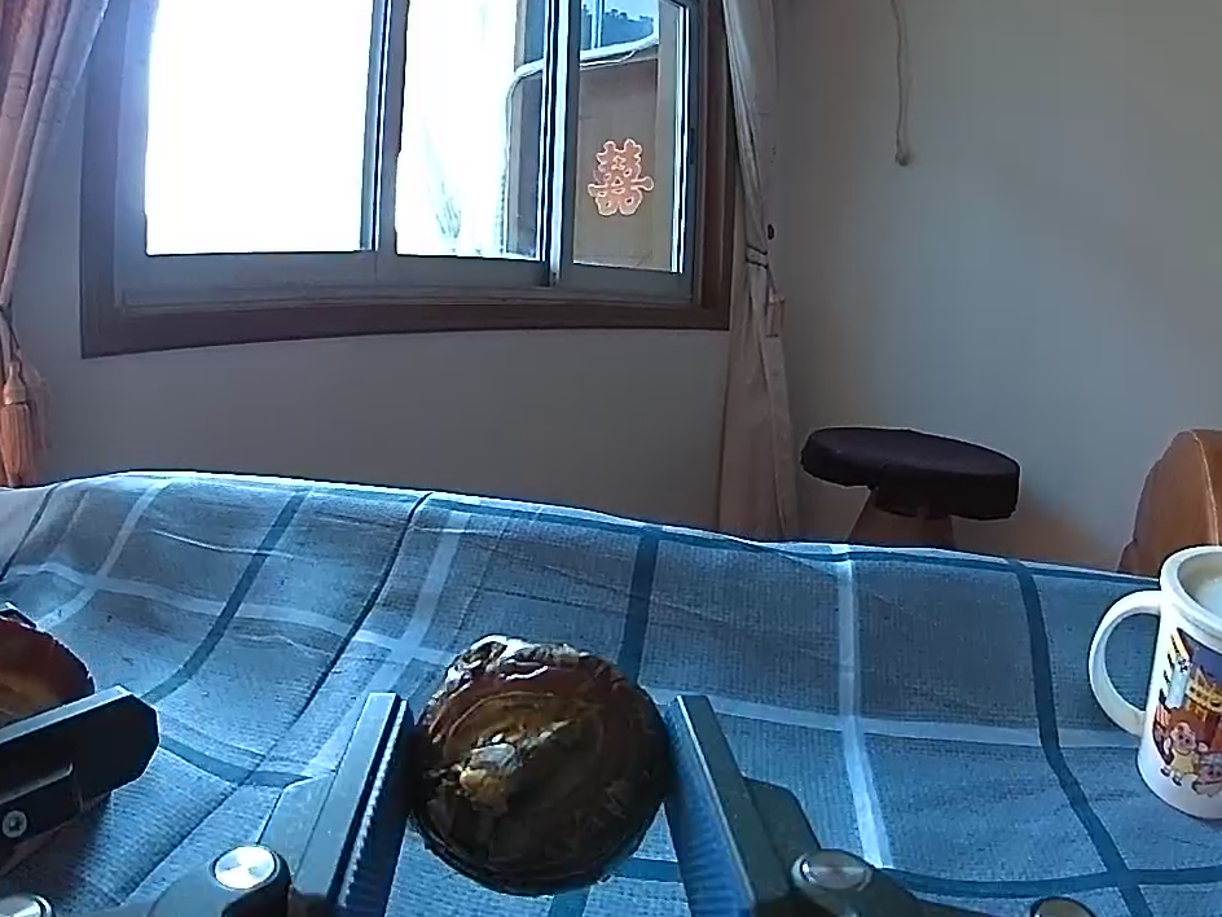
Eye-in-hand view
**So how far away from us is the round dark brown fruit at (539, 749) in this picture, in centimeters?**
10.1 cm from the camera.

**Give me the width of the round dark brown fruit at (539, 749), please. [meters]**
It measures about 0.037 m.

